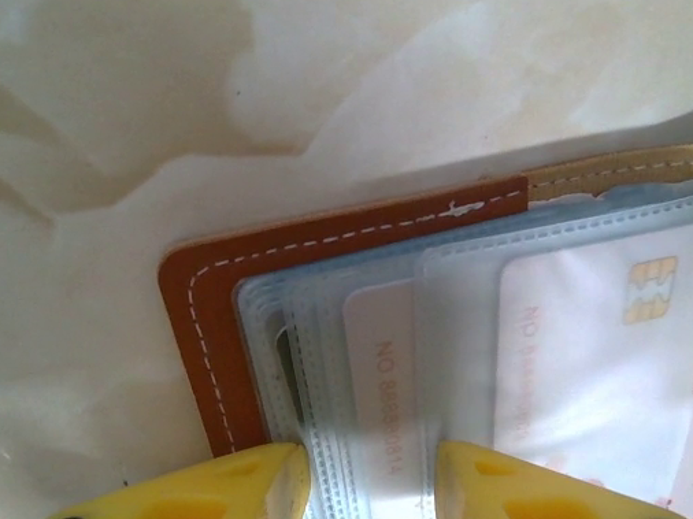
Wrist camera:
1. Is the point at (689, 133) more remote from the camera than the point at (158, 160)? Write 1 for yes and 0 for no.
1
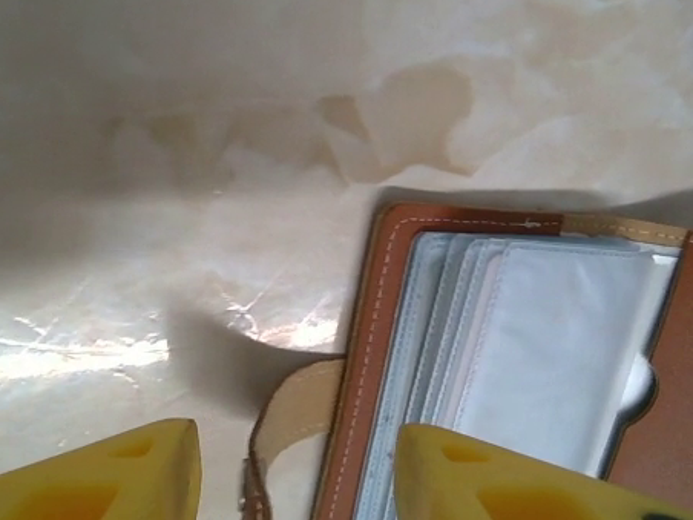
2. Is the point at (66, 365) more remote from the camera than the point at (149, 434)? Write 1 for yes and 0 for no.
1
